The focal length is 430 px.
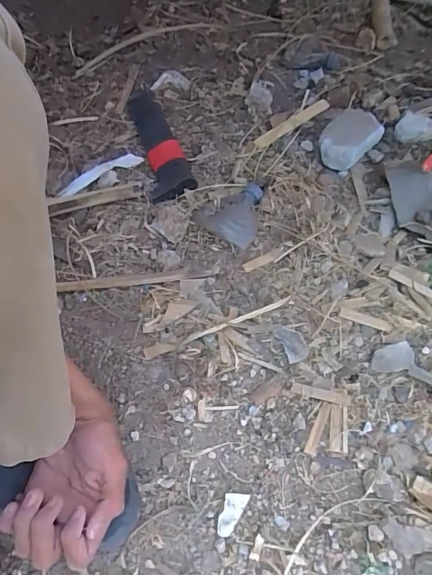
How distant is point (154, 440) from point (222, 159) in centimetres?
49.6

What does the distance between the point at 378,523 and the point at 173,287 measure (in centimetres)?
38.9

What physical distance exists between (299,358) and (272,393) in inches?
2.31

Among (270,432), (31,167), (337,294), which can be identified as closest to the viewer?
(31,167)

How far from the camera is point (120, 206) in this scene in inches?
27.78

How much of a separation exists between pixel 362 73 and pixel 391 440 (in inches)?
29.48

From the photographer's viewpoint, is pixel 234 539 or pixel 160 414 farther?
pixel 160 414

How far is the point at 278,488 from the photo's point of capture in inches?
19.15

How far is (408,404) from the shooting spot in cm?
50.9

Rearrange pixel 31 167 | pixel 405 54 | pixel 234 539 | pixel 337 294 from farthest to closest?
1. pixel 405 54
2. pixel 337 294
3. pixel 234 539
4. pixel 31 167

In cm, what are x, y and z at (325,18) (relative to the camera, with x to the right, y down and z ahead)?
(26.7, -65.5, 103.8)

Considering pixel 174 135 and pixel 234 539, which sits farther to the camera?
pixel 174 135

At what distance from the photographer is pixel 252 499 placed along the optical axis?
48.2 cm

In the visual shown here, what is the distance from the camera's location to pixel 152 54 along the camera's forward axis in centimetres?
94.3

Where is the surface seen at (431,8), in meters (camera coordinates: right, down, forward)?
(0.509, -0.661, 1.004)

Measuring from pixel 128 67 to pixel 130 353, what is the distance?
0.673 meters

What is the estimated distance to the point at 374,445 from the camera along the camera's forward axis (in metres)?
0.492

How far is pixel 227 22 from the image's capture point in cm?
101.3

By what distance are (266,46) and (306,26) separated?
13.0 centimetres

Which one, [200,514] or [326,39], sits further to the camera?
[326,39]

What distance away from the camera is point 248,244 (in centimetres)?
66.2

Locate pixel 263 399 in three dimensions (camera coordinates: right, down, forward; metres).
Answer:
(0.061, 0.142, 0.539)

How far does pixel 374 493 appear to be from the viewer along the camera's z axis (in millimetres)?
471
